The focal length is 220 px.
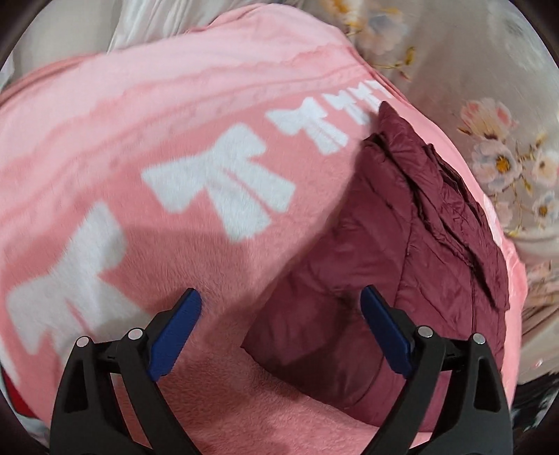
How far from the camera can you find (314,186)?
0.19 meters

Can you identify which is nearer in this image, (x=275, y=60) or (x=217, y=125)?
(x=217, y=125)

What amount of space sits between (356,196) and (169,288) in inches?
6.34

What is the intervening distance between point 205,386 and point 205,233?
0.293 ft

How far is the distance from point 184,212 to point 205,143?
69 millimetres

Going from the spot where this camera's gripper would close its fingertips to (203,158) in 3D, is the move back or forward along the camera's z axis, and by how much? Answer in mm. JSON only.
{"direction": "forward", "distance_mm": 23}

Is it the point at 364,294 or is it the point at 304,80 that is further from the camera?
the point at 304,80

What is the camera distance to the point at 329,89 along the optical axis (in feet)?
1.11

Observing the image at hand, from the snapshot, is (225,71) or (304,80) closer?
(225,71)

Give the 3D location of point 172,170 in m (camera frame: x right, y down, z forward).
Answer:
(-0.077, -0.041, 0.137)

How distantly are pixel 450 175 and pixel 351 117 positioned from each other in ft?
0.87

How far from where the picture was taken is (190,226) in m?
0.12

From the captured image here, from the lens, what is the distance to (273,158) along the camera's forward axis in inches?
7.21

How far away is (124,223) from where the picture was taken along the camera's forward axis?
0.11 metres

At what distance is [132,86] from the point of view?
0.16 metres

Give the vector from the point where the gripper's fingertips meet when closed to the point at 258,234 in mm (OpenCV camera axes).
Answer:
(-14, -30, 10)

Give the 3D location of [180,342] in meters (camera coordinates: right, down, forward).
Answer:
(-0.044, 0.051, 0.079)

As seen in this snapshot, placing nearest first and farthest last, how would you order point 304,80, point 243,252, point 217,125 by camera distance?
point 243,252 < point 217,125 < point 304,80

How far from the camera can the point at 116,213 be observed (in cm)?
10.7

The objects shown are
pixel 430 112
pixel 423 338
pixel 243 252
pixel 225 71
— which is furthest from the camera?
pixel 430 112

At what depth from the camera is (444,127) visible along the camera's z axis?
0.49 metres

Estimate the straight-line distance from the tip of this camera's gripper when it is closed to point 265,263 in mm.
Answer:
15

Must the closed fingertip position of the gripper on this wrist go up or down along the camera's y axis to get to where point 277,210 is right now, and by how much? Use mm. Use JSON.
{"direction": "up", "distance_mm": 47}

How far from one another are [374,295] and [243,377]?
3.25 inches

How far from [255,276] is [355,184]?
0.433 feet

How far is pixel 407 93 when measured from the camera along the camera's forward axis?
19.59 inches

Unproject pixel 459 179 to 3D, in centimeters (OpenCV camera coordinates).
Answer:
(41.7, -11.1, 36.0)
